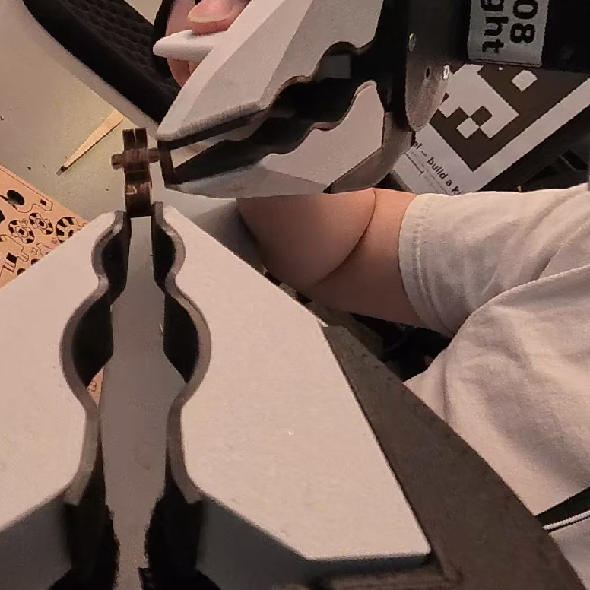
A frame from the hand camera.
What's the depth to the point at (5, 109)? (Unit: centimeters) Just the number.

29.3

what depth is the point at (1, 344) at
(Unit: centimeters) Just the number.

8.5

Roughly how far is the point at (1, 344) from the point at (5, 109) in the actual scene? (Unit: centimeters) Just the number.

25.7

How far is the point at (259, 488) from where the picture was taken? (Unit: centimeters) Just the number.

7.3

